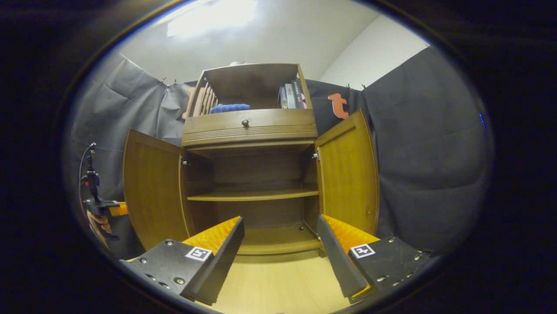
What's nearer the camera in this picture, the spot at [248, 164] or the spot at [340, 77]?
The spot at [248, 164]
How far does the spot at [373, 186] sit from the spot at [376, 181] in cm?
Approximately 1.4 centimeters
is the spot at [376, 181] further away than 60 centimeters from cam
No
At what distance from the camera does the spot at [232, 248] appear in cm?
Approximately 9.7 centimeters
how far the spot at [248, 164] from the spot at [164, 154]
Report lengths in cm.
Approximately 52.1 centimeters
